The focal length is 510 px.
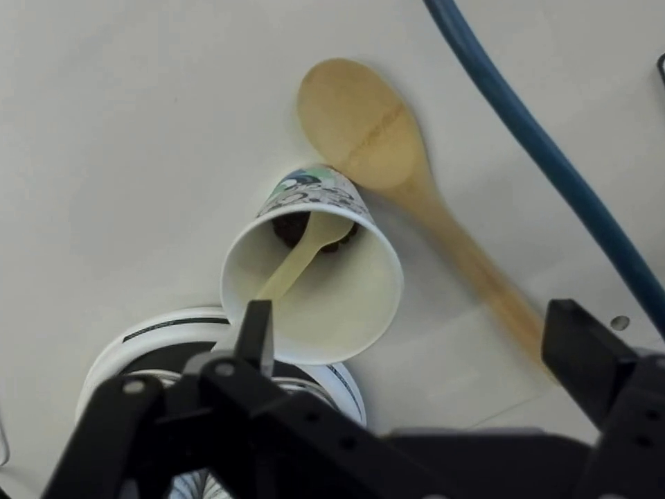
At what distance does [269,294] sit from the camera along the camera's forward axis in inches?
10.81

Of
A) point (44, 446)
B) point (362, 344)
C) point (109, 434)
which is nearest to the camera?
point (109, 434)

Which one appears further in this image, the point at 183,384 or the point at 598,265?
the point at 598,265

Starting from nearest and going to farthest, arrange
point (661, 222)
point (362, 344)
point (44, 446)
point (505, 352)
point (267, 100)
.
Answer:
1. point (362, 344)
2. point (267, 100)
3. point (661, 222)
4. point (505, 352)
5. point (44, 446)

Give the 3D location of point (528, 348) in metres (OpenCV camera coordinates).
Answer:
(0.146, 0.075, 0.386)

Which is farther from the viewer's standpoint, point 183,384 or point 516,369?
point 516,369

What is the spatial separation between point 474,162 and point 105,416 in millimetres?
284

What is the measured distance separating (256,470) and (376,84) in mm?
251

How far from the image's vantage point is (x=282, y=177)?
0.332 metres

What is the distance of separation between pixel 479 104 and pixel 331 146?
0.093 meters

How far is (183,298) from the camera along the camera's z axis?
1.225 feet

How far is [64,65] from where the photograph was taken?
30.1 cm

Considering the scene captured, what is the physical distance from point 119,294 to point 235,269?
0.168m

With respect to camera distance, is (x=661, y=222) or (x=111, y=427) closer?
(x=111, y=427)

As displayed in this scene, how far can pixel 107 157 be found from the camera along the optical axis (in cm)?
32.6

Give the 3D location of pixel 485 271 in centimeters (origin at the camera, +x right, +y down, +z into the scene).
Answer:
(10.7, 1.5, 36.0)

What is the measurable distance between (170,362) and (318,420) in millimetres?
278

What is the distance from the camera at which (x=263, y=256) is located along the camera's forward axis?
28.1cm

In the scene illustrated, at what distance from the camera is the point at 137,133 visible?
0.319m

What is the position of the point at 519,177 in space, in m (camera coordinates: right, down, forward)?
(0.121, -0.047, 0.335)

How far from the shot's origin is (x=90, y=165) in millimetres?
328

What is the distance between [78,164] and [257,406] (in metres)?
0.290

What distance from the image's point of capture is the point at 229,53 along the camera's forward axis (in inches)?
11.80
